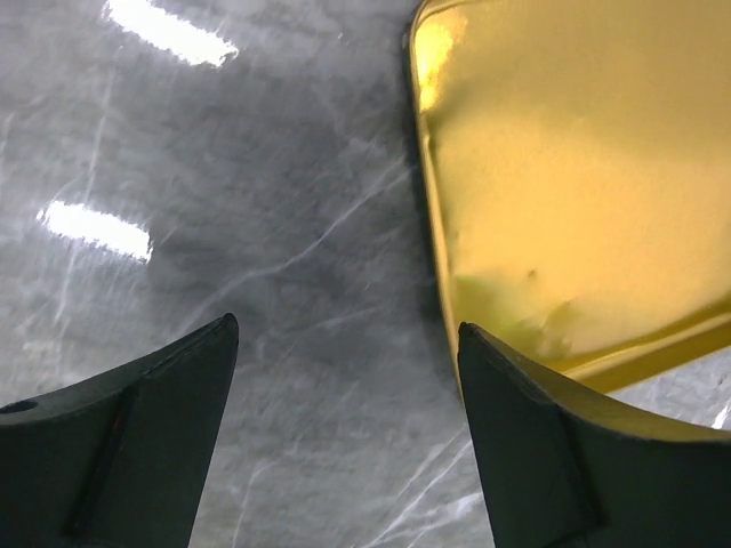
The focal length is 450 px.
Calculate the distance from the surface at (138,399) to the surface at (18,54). 10.4 cm
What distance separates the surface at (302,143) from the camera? 14.7 cm
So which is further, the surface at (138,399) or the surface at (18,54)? the surface at (18,54)
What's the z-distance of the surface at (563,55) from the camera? 15.7 cm
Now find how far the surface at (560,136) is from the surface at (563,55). 2.8 cm
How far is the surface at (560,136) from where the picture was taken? 16.8 cm
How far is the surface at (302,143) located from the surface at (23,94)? 7.9 cm
